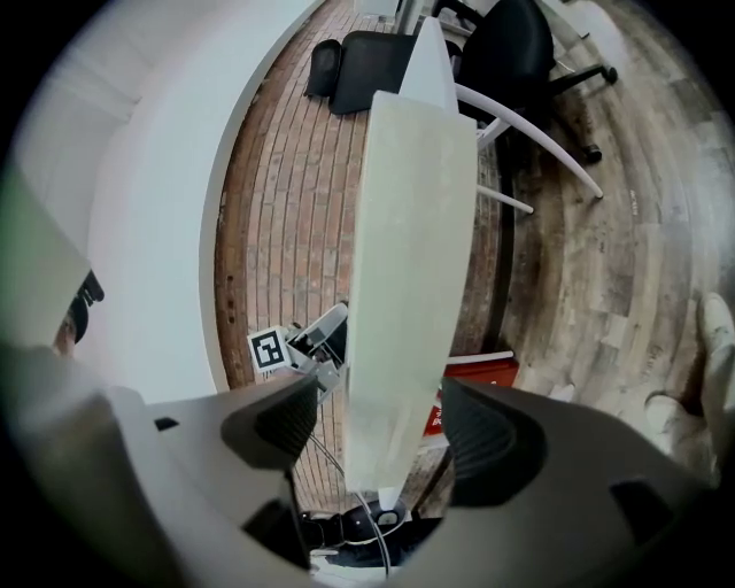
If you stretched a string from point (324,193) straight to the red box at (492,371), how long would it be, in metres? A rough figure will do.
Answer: 1.17m.
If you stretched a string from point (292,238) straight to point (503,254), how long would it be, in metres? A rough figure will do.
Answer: 1.07m.
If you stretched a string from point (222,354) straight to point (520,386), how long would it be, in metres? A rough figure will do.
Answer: 1.62m.
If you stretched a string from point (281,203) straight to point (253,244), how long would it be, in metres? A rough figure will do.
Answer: 0.21m.
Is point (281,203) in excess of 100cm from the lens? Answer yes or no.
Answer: No.
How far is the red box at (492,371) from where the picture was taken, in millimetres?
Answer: 762mm.
